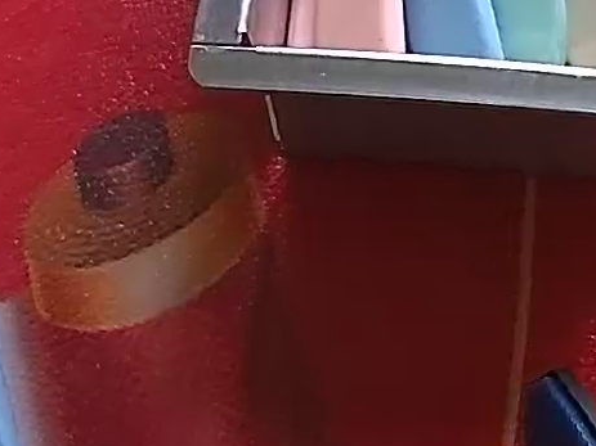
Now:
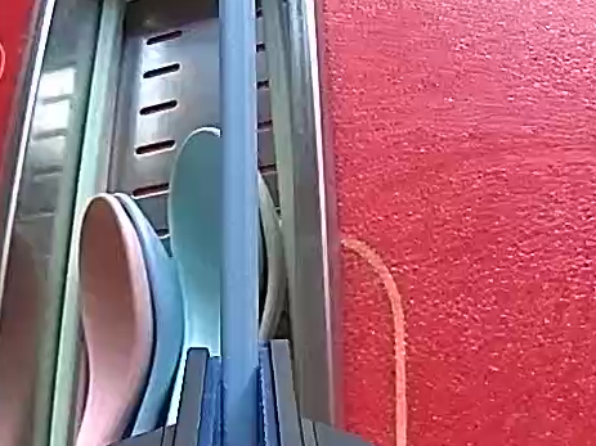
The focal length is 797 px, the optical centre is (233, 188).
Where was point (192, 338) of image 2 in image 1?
out of view
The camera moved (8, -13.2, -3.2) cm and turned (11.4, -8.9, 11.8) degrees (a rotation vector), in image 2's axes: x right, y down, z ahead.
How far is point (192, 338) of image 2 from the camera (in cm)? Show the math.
Same point in image 1: out of view, so can't triangulate
Estimated depth: about 20.3 cm
